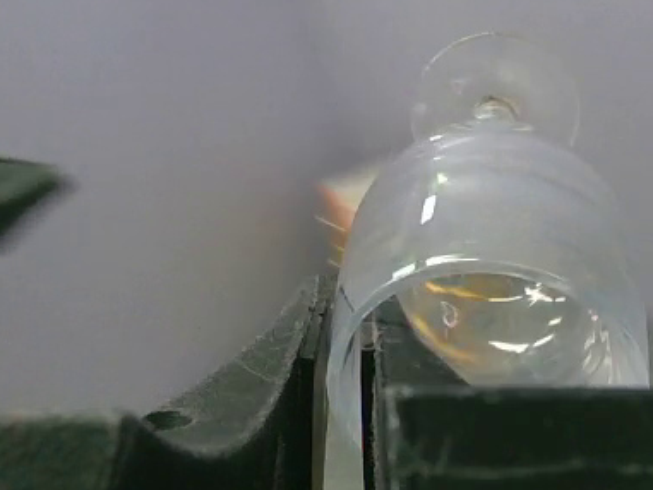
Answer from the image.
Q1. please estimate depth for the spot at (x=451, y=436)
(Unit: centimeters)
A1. 3.5 centimeters

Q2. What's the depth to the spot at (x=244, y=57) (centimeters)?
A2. 102.3 centimeters

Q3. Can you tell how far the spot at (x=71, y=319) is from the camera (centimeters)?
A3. 92.7 centimeters

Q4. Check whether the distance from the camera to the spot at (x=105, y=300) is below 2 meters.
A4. yes

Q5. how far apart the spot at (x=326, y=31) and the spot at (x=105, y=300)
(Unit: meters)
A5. 0.510 meters

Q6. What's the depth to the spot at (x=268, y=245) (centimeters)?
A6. 113.5 centimeters

